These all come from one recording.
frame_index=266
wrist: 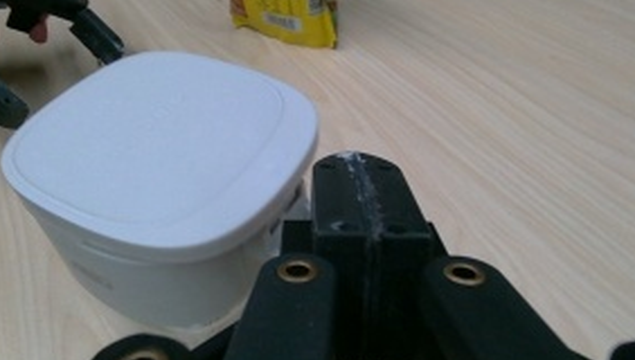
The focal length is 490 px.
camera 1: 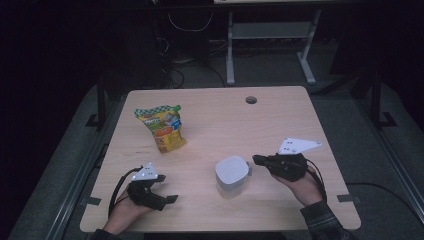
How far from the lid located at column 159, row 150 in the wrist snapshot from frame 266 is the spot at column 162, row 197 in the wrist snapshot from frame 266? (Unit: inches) About 0.7 in.
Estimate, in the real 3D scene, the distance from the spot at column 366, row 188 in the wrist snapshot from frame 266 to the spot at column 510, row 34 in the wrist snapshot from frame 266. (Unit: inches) I'd say 13.3 in.
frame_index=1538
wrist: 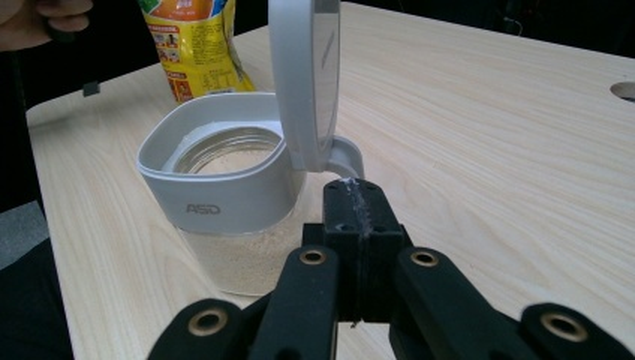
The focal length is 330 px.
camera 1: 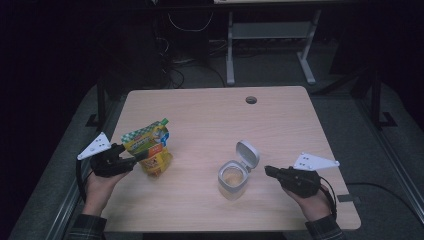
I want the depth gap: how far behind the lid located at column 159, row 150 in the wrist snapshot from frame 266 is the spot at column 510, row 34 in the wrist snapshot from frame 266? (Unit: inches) Around 9.5 in, I think.
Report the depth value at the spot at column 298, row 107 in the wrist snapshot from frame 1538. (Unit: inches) The depth is 4.2 in.
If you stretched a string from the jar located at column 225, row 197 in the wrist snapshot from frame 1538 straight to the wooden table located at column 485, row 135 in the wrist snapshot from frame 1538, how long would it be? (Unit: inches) They're about 10.2 in apart.
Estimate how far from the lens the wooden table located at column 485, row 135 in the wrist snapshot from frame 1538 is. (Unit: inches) Close to 11.9 in.
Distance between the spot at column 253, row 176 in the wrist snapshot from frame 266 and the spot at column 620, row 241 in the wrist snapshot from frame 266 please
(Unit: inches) I'd say 8.2 in.
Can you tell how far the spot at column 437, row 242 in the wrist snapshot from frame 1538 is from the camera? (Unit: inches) 8.8 in or so.
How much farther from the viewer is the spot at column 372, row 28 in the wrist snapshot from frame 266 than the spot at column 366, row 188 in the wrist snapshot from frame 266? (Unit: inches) My estimate is 11.8 in.
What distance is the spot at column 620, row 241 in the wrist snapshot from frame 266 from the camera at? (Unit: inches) Looks like 9.7 in.
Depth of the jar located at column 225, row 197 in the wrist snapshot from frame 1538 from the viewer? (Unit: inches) Close to 5.7 in.
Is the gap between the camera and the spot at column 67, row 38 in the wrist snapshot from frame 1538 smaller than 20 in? Yes.
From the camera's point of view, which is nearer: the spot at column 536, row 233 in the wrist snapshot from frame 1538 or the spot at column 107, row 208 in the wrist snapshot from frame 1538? The spot at column 536, row 233 in the wrist snapshot from frame 1538 is nearer the lens.
